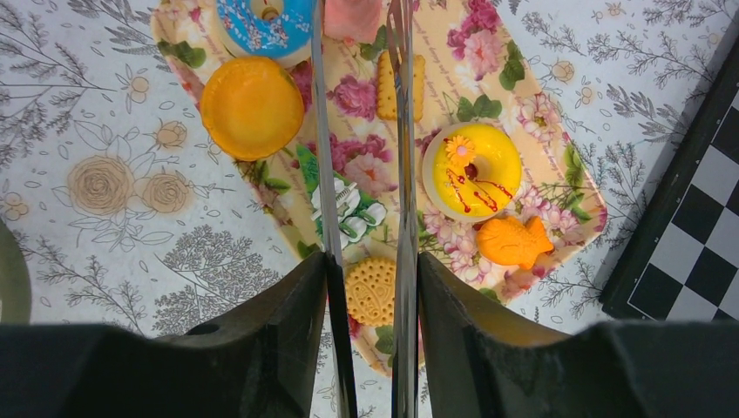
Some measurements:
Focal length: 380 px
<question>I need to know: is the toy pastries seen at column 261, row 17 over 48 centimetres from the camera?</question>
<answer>No</answer>
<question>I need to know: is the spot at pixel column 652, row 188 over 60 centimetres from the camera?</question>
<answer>No</answer>
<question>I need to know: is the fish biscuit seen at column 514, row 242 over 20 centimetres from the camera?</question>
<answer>Yes</answer>
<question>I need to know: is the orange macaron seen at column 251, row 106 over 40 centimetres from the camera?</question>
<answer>No</answer>
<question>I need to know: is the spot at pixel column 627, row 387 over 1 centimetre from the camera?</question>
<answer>Yes</answer>
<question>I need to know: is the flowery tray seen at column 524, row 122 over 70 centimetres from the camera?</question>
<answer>No</answer>
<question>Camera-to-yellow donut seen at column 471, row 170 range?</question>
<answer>24.6 centimetres</answer>
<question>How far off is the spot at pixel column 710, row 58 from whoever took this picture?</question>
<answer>31.6 centimetres</answer>
